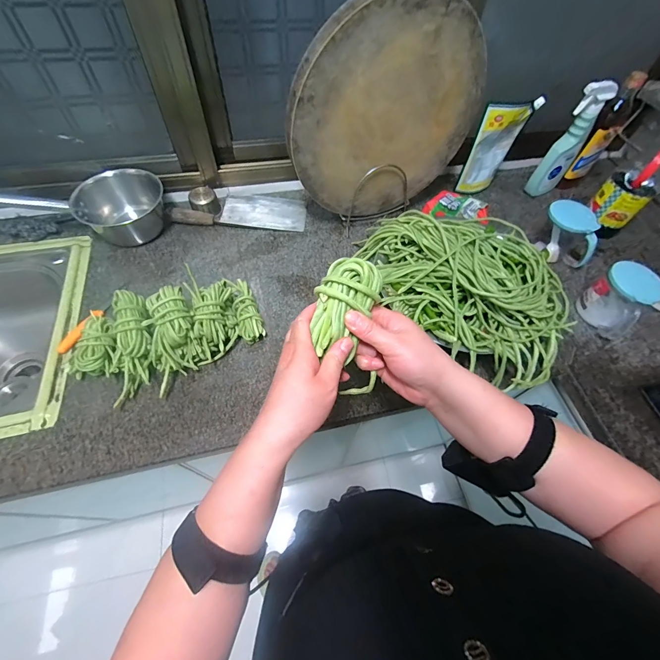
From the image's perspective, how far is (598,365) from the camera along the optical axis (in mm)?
622

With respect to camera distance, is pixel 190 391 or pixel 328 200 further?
pixel 328 200

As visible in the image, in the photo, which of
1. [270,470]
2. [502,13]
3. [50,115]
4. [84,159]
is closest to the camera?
[270,470]

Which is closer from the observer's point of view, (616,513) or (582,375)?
(616,513)

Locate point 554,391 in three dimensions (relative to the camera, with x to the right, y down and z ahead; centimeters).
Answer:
(46.5, 12.7, 68.2)

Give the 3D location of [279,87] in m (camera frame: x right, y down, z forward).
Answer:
(-0.106, -0.509, 0.690)

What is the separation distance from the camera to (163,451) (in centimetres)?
50.6

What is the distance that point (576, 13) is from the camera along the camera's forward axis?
846mm

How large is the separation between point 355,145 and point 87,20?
474 mm

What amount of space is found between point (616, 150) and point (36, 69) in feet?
4.58

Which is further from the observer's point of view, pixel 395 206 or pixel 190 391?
pixel 395 206

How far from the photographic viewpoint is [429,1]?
1.545ft

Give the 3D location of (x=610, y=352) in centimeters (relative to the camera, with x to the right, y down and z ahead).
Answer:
(54.6, 4.3, 64.0)

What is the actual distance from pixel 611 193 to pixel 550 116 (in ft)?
1.49

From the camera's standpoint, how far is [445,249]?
580 mm

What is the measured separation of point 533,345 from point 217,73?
77.9cm

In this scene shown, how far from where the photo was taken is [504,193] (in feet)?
2.89

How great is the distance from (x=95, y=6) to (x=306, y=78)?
361 mm

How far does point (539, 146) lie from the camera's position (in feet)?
3.10

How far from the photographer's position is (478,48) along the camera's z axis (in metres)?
0.55

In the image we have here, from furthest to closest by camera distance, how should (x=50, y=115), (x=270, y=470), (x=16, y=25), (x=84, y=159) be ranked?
(x=84, y=159) → (x=50, y=115) → (x=16, y=25) → (x=270, y=470)

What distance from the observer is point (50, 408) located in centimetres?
52.6

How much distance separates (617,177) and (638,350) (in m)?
0.40
